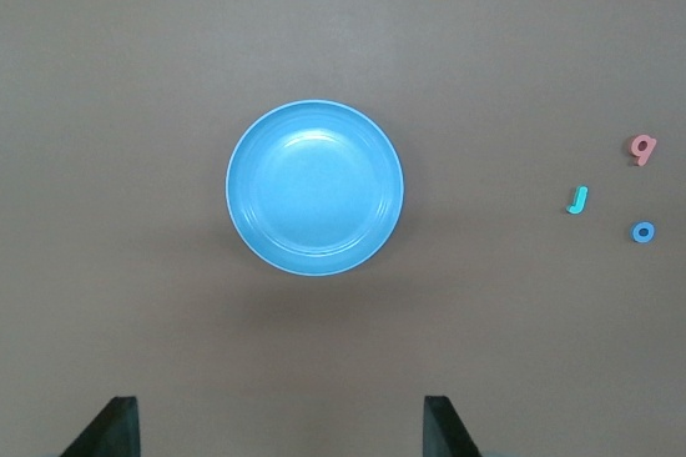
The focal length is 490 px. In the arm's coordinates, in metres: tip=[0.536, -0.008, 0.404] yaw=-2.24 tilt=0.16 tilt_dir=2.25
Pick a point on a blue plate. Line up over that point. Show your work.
Blue plate: pixel (313, 177)
Where the gripper would land: (315, 194)
Error right in the image ≈ -0.002 m
Error up in the image ≈ 0.019 m
Image right, in the arm's axes = (cos(yaw), sin(yaw)) = (cos(-2.24), sin(-2.24)) = (-0.620, -0.784)
Image up, in the arm's axes = (-sin(yaw), cos(yaw)) = (0.784, -0.620)
Move = error right × image right + error up × image up = -0.002 × (-0.620, -0.784) + 0.019 × (0.784, -0.620) = (0.016, -0.010) m
Target = tip + move = (0.536, -0.008) + (0.016, -0.010) = (0.552, -0.018) m
Length of the move = √(0.016² + (-0.010)²) = 0.019 m
Already lined up (within 0.02 m)? 0.019 < 0.02, so yes
